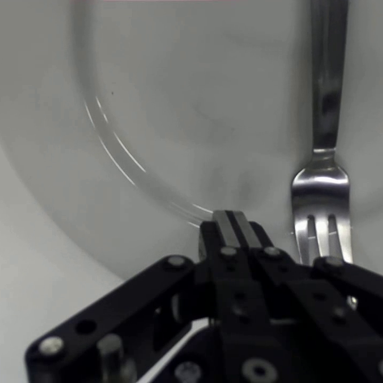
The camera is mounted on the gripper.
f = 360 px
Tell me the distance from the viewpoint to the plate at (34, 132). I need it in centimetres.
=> 18.0
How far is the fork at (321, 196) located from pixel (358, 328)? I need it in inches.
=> 3.9
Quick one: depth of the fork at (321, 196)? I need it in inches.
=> 7.0
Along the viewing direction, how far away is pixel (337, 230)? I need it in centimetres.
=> 18.2
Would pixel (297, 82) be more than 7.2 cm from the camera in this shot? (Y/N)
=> Y.
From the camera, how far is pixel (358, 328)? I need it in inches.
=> 3.4
